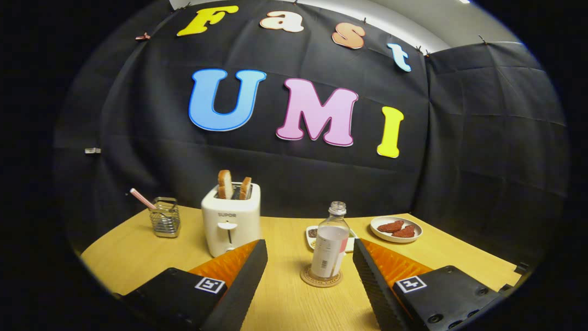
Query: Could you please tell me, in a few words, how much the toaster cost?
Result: Sorry, the photo can't show that.
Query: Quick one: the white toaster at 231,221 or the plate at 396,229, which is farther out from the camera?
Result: plate
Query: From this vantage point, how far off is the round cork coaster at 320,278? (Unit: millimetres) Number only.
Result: 291
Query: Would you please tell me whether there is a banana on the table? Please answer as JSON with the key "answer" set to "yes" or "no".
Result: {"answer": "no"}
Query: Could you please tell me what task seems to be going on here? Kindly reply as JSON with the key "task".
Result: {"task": "handling food and tableware on a table, possibly preparing or serving a meal"}
